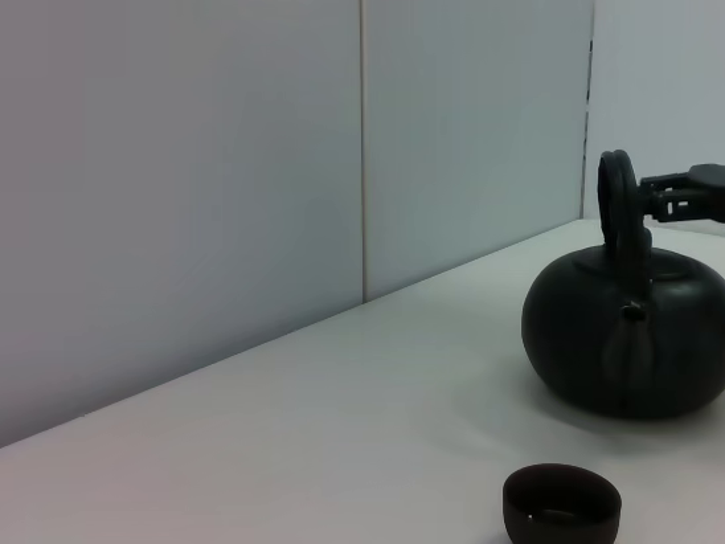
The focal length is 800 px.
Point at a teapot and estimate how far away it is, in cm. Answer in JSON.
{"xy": [635, 332], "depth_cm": 44.4}
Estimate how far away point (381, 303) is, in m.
0.694
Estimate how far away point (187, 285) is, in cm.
54.8
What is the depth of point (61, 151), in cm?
46.5
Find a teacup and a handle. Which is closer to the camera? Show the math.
Teacup: pixel (562, 506), depth ~ 37.8 cm
Handle: pixel (615, 201), depth ~ 46.2 cm
Comparison: 37.8 < 46.2
Closer to the camera: teacup
